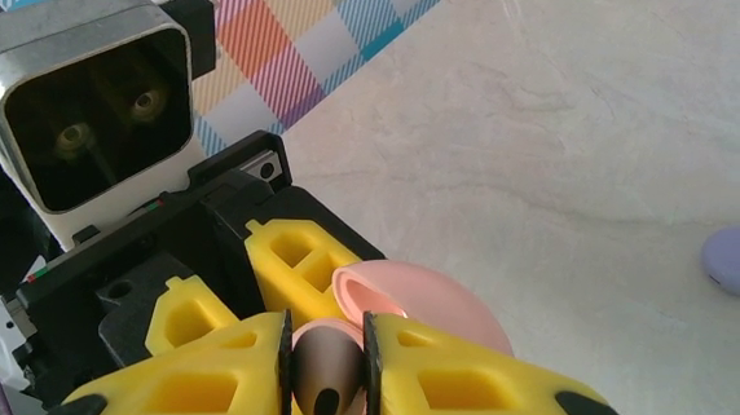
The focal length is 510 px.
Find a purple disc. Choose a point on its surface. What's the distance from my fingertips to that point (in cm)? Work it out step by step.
Where the fingertips would meet: at (328, 340), depth ≈ 9.3 cm
Purple disc: at (721, 250), depth ≈ 34.2 cm
Forward = object depth - fingertip depth = 34.2 - 9.3 = 24.9 cm
Right of the fingertips ≈ 27.1 cm
Down from the fingertips ≈ 3.4 cm
Distance = sqrt(forward^2 + right^2 + down^2) = sqrt(24.9^2 + 27.1^2 + 3.4^2) = 37.0 cm
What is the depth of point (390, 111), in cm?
65.6
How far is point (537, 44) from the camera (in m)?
0.60
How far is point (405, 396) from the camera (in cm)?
6.2
